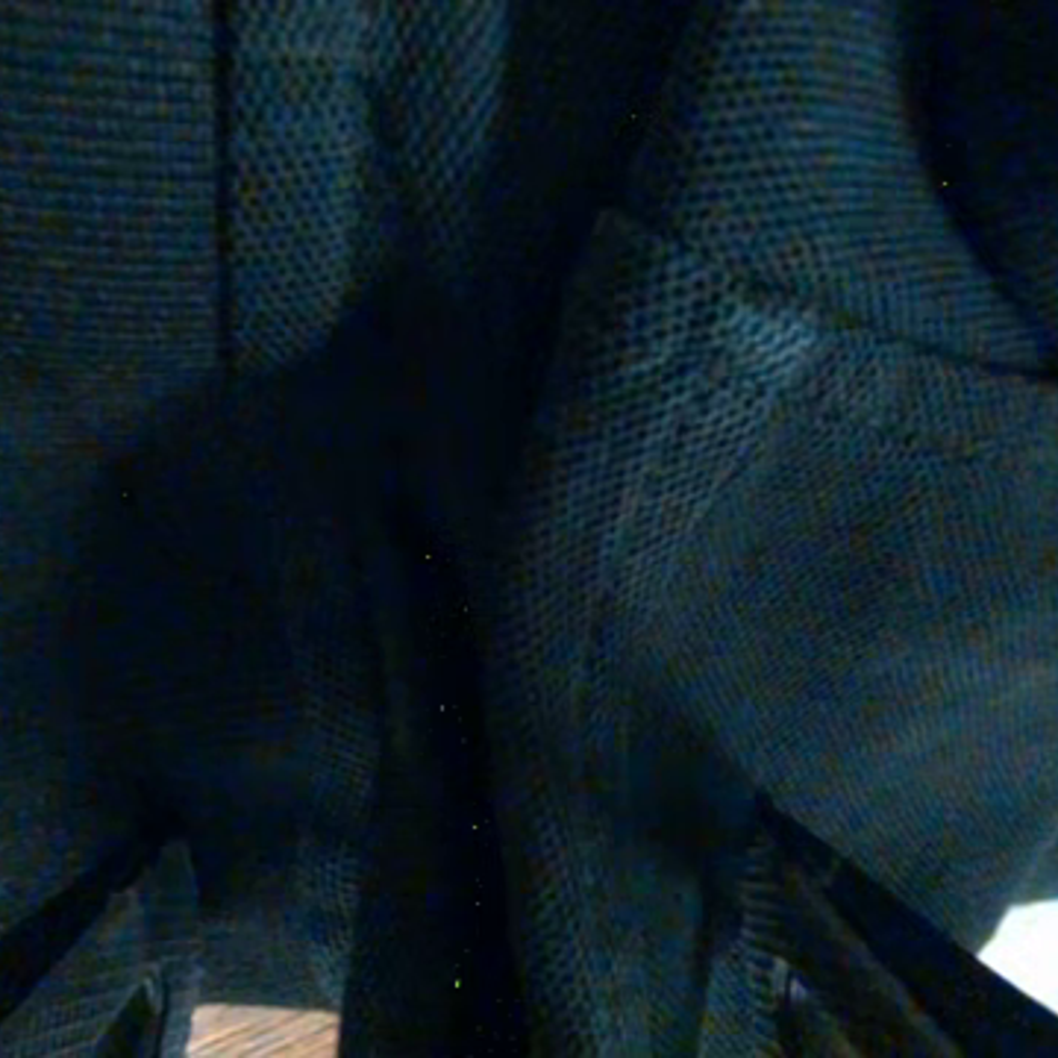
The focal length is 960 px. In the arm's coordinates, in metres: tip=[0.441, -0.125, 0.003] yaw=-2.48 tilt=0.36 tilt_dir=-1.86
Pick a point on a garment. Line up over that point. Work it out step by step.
Garment: at (424, 439)
Going straight down, the gripper lands at: (468, 868)
Offset right in the image ≈ -0.008 m
Offset up in the image ≈ 0.045 m
Image right, in the arm's axes = (cos(yaw), sin(yaw)) = (cos(-2.48), sin(-2.48)) = (-0.789, -0.614)
Image up, in the arm's axes = (-sin(yaw), cos(yaw)) = (0.614, -0.789)
Move = offset right · image right + offset up · image up = -0.008 · (-0.789, -0.614) + 0.045 · (0.614, -0.789) = (0.034, -0.031) m
New position = tip + move = (0.441, -0.125) + (0.034, -0.031) = (0.475, -0.156) m
Distance to move = √(0.034² + (-0.031)²) = 0.046 m
Lined up before moving (within 0.02 m)? 0.046 ≥ 0.02, so no
